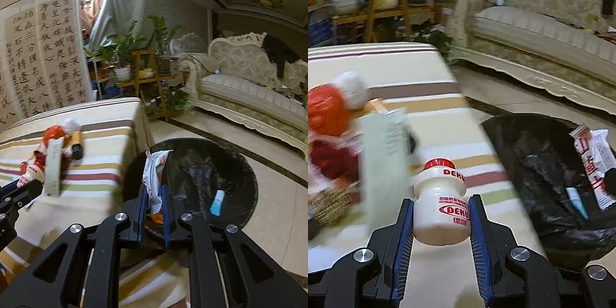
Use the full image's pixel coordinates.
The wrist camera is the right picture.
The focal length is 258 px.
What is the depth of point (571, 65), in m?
1.35
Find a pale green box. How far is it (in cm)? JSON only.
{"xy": [385, 167], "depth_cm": 17.0}
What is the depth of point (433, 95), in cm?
30.4
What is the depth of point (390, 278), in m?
0.07
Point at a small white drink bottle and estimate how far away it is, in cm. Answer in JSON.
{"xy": [441, 209], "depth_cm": 10.8}
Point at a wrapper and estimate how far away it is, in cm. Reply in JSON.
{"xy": [595, 163], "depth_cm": 17.1}
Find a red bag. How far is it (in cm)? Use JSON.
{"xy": [316, 109], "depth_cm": 20.8}
